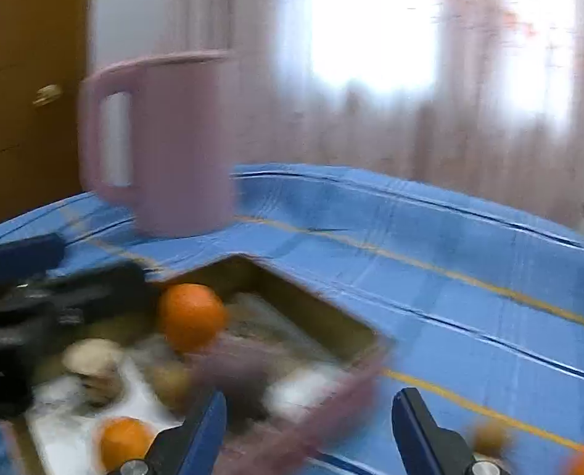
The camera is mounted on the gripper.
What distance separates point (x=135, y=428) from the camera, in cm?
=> 15.0 cm.
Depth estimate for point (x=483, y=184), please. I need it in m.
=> 1.498 m.
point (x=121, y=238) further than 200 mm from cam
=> Yep.
